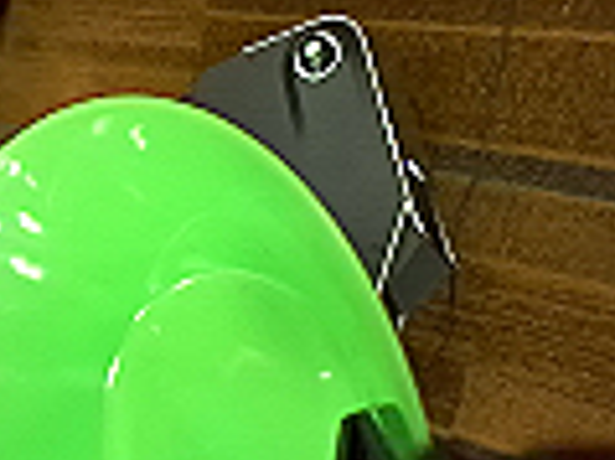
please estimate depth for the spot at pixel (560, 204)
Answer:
About 27.3 inches
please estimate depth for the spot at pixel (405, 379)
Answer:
About 4.8 inches
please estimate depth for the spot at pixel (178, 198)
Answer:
About 6.7 inches
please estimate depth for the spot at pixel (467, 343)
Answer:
About 28.8 inches
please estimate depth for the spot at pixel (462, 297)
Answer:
About 28.9 inches
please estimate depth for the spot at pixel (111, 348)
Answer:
About 7.5 inches
